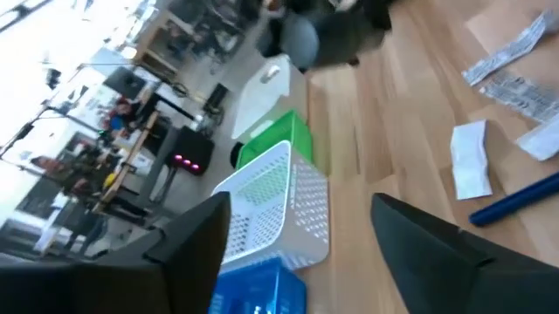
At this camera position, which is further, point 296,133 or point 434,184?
point 296,133

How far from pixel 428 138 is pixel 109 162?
373.0cm

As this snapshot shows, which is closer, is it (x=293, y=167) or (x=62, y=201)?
(x=293, y=167)

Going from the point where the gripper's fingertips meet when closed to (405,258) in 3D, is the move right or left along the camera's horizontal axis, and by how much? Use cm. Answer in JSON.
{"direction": "right", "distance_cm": 2.8}

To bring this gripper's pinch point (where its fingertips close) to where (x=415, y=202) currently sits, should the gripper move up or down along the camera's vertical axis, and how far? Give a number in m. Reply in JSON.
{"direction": "down", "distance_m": 0.025}

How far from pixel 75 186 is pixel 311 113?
3.496 m

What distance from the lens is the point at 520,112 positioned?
0.247 metres

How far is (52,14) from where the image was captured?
3327 millimetres

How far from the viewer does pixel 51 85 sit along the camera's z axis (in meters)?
3.186

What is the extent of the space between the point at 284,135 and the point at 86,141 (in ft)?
11.658

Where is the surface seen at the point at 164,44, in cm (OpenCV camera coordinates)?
(-171.8, -169.0, 414.3)

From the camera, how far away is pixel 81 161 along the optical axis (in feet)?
10.431

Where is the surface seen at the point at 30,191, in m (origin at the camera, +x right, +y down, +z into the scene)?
(-2.604, 0.334, 2.900)

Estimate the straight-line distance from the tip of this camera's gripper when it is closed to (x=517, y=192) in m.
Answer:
0.204

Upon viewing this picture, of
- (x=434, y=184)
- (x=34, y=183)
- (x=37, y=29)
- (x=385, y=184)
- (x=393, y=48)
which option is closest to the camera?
(x=434, y=184)

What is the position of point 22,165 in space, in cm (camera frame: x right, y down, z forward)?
(-268.2, 6.2, 289.6)

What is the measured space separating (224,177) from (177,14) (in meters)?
2.812

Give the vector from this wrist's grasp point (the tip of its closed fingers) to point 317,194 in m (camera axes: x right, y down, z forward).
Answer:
(0.036, 0.026, 0.249)

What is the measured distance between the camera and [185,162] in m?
3.534

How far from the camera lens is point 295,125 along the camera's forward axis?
0.451 meters

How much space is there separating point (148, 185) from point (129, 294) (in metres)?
3.577

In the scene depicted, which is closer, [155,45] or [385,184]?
[385,184]

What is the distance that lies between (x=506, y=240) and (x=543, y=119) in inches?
4.16

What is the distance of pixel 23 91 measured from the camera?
3.040m

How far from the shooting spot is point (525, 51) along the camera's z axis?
27.1 centimetres

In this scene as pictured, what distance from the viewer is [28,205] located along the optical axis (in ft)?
9.429

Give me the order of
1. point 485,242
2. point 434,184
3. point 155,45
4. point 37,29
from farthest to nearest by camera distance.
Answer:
point 155,45 > point 37,29 > point 434,184 > point 485,242
